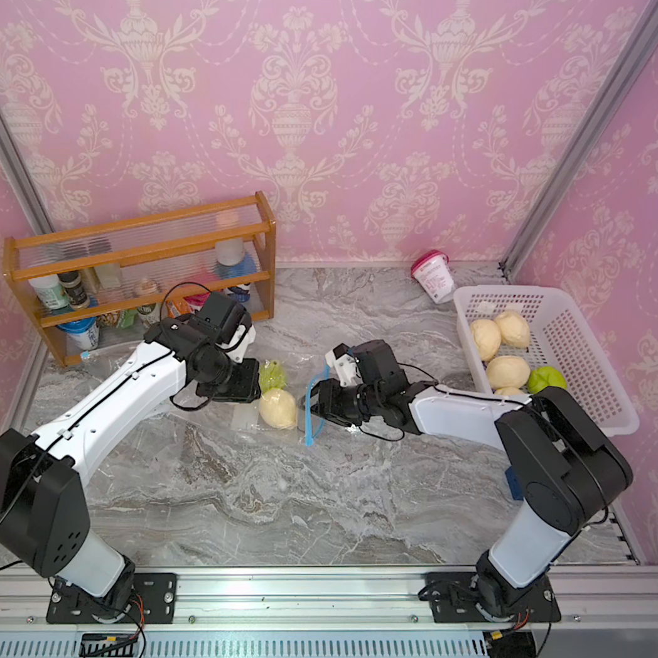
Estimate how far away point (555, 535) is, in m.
0.518
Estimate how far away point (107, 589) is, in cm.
63.4
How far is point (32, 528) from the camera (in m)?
0.431
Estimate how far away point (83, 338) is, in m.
0.995
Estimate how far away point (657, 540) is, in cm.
81.1
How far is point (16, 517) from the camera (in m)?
0.452
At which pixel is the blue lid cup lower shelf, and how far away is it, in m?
(84, 333), 0.978 m
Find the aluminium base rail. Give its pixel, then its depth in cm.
(372, 609), 75.0 cm
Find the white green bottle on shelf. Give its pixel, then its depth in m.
(49, 290), 0.904 m
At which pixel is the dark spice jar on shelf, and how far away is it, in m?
(71, 279), 0.883 m
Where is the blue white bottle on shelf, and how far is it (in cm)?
(233, 261), 101.8 cm
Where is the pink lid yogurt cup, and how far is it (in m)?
(431, 267), 1.134 m
